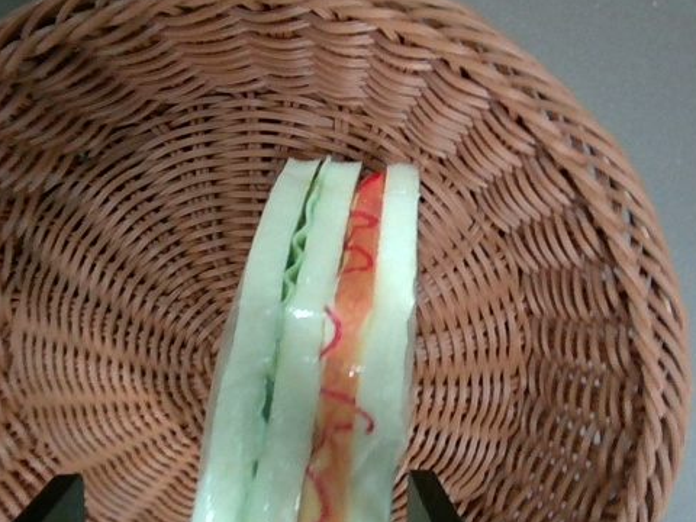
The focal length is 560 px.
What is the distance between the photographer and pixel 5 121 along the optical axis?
179 millimetres

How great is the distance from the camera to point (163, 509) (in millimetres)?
246

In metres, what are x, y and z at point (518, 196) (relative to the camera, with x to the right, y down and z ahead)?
(0.059, -0.022, 0.196)

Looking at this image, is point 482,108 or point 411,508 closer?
point 411,508

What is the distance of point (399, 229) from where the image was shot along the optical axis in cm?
17.8

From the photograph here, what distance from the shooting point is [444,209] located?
0.215m

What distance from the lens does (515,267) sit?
219mm

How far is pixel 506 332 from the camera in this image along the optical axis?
226 millimetres

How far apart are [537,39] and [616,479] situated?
0.161 m

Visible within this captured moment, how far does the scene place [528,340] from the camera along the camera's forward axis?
0.226 meters

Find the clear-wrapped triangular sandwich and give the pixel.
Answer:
[318,395]

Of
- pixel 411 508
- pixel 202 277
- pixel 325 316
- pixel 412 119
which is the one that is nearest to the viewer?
pixel 411 508

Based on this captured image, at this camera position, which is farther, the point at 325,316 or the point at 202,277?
the point at 202,277

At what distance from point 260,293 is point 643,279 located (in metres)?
0.119

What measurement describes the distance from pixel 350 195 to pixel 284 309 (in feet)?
0.150

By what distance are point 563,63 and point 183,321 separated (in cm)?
17.9

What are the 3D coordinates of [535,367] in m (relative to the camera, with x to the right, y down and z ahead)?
(0.074, 0.042, 0.226)

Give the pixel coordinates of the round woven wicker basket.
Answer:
(47, 264)

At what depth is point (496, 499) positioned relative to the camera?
0.779ft
